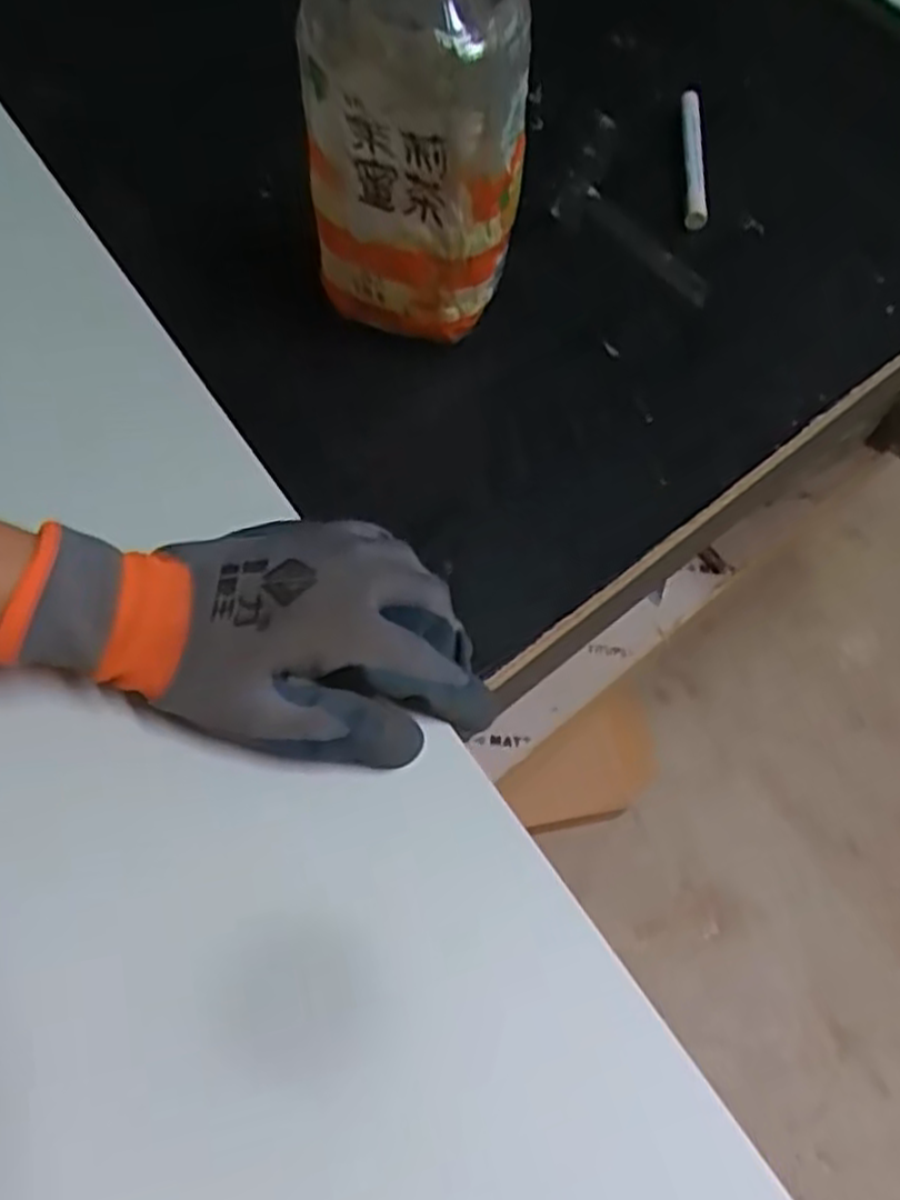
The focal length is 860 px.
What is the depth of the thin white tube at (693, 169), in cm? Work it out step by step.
Edges: (692, 89), (695, 231)
Actual span ≈ 8.6 cm
Span in the image = √((695 - 692)² + (231 - 89)²) = 142 px
Distance = focal length × actual span / span in the image = 860 × 8.6 / 142 = 52.1 cm
